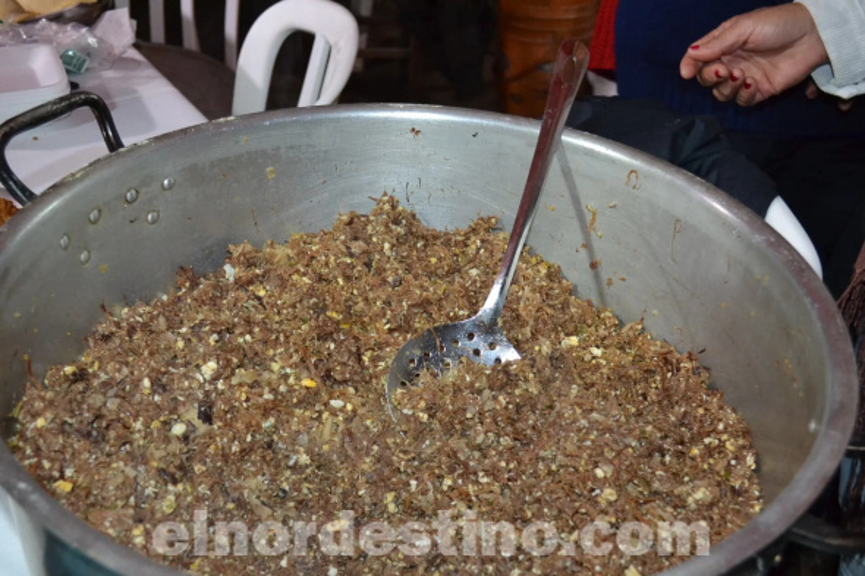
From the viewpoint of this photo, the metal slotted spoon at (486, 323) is 93 cm away.
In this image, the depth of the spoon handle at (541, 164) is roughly 90 cm.
